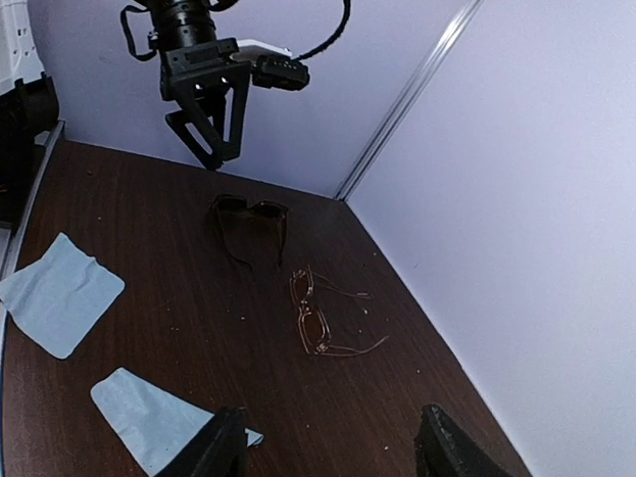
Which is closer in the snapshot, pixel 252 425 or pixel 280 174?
pixel 252 425

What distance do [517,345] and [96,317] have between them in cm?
66.8

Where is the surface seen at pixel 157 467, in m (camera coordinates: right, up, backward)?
(-0.143, -0.201, -0.237)

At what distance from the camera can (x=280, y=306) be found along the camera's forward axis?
1.610 ft

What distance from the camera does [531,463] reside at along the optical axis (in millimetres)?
469

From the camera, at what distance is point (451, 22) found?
2.344 feet

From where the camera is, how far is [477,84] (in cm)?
68.8

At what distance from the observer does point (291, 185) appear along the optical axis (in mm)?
897

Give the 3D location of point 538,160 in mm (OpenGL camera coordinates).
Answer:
(430, 152, -571)

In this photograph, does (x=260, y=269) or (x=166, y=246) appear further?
(x=260, y=269)

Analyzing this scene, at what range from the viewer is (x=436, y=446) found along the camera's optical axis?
0.249 feet

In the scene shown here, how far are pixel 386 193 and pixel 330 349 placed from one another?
0.498m

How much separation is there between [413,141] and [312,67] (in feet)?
1.013

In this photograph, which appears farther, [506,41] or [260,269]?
[506,41]

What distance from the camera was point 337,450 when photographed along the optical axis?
0.346 m

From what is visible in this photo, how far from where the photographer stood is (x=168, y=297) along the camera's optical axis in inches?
15.51

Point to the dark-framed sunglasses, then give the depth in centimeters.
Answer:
(267, 210), 62.9 centimeters

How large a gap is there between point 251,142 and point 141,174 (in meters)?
0.280
